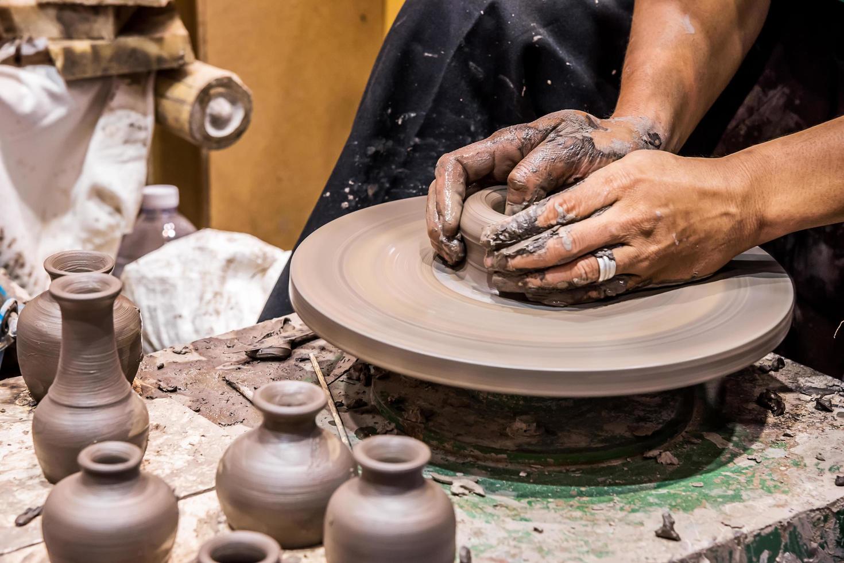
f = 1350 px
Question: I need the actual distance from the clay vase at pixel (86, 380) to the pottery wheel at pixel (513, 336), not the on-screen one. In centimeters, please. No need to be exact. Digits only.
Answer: 32

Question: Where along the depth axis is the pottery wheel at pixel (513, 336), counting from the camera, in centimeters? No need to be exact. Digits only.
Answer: 103

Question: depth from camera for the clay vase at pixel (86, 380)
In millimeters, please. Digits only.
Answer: 963

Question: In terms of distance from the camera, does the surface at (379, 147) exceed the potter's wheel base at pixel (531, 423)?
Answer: Yes

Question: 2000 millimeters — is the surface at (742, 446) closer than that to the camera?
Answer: Yes

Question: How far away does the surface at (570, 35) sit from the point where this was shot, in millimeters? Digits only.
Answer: 1457

